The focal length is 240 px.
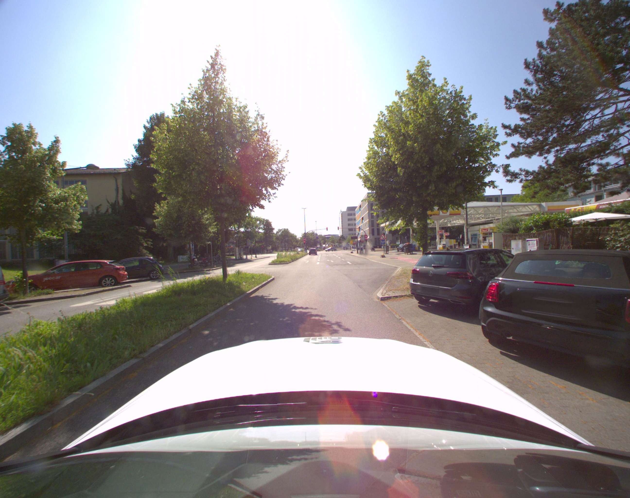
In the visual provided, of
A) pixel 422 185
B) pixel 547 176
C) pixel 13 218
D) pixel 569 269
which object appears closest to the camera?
pixel 569 269

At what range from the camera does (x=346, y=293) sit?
25.8 ft

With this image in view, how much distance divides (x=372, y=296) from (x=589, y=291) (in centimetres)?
488

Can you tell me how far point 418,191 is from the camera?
324 inches

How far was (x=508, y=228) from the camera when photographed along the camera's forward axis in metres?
18.0

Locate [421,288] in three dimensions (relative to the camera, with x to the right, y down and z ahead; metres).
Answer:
(2.33, 0.91, 5.38)

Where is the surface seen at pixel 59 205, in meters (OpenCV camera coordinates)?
(-10.07, -1.59, 9.13)

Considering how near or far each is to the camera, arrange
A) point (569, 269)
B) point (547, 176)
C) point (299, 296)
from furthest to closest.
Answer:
point (547, 176) > point (299, 296) > point (569, 269)

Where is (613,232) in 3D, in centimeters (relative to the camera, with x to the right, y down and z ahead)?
(1463, -73, 1173)

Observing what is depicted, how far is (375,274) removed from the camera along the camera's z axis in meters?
12.8

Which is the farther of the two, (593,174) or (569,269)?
(593,174)

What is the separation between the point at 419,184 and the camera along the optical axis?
7.80 metres

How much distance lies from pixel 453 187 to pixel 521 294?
20.1 ft

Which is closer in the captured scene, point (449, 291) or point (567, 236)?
point (449, 291)

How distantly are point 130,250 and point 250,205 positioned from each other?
93.5 ft

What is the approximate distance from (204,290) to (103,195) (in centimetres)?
3632

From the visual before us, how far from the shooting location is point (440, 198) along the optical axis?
26.0 ft

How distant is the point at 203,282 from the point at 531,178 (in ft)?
51.1

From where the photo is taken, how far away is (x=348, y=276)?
1237 cm

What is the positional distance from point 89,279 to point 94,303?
4.85 meters

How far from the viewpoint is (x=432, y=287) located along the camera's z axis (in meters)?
5.49

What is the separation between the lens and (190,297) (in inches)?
245

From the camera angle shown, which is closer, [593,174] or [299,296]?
[299,296]
